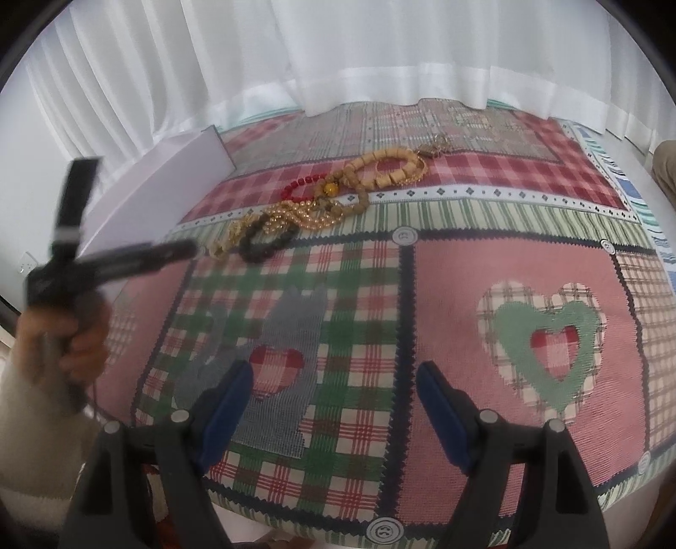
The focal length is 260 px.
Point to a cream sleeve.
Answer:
(38, 406)

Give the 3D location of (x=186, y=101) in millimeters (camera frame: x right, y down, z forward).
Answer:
(-414, -537, 495)

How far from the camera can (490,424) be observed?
0.066 m

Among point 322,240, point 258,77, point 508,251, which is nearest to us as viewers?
point 508,251

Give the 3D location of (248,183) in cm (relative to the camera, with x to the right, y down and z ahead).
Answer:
(-13.0, -16.7, 35.9)

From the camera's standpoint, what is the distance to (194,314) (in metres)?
0.241

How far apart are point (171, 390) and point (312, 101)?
55.1cm

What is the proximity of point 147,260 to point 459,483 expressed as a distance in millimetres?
257

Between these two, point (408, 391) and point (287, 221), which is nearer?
point (408, 391)

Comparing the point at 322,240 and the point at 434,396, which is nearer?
the point at 434,396

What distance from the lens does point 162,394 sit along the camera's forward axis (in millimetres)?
192

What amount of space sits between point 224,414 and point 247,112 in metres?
0.761

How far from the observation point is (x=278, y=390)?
178 mm

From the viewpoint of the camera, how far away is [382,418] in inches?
5.96

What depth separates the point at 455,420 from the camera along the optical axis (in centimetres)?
7.4

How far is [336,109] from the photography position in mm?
457

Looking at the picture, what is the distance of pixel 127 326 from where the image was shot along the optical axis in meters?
0.264

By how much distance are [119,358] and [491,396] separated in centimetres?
38.5

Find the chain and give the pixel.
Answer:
(228, 237)
